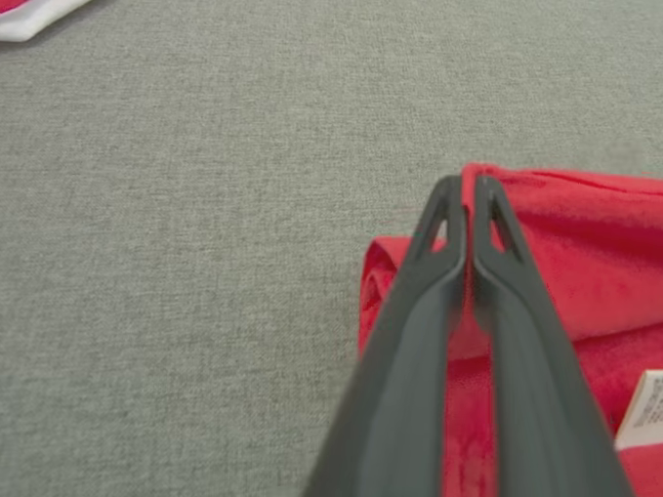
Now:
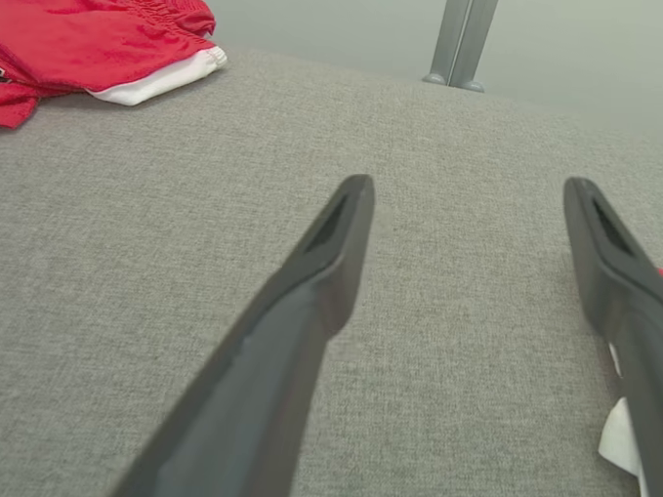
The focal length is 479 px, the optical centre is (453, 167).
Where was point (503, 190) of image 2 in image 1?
[534, 94]
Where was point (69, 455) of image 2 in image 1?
out of view
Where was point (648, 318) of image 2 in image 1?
on the gripper
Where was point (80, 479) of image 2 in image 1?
out of view
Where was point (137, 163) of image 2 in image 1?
[45, 126]
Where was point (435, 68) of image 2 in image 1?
out of view
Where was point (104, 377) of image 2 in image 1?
[60, 455]
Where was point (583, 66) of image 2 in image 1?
out of view
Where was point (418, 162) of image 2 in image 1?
[422, 70]
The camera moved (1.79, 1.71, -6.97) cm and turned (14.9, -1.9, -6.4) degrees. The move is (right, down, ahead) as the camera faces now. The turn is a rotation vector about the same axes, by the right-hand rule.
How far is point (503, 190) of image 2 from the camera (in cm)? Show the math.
Match in image 1: (534, 94)
Lens distortion: small
With the camera's turn undone = (534, 94) rotated by (-14.9, 1.9, 6.4) degrees = (551, 229)
Shift in x = 551 - 503 = 48 px
Pixels from centre = 551 - 453 = 98 px
Depth = (focal length × move right - pixels from centre × move ahead) / shift = (479 × 1.79 - 98 × (-6.97)) / 48 = (857.41 - (-683.06)) / 48 = 1540.47 / 48 = 32.1 cm
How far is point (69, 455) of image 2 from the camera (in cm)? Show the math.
Match in image 1: out of view, so can't triangulate
Depth by eye ≈ 15.4 cm
